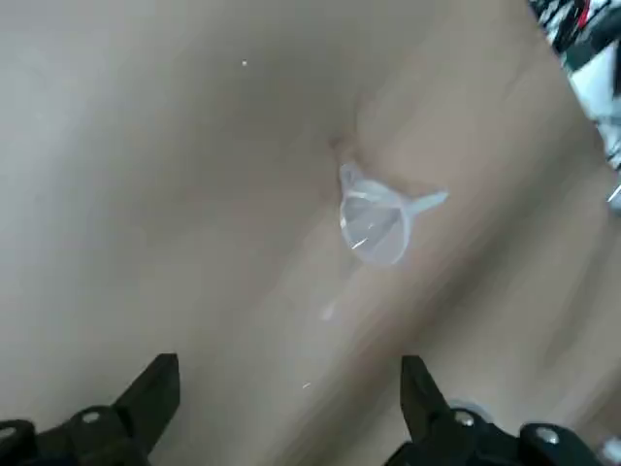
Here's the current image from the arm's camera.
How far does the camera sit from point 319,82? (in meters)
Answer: 0.343 meters
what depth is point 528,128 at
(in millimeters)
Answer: 458 millimeters
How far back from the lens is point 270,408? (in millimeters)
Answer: 462 millimeters
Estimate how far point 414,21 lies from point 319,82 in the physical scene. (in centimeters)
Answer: 11.3 centimeters
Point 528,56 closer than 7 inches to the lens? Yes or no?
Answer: No
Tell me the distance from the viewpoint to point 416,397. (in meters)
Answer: 0.112 meters
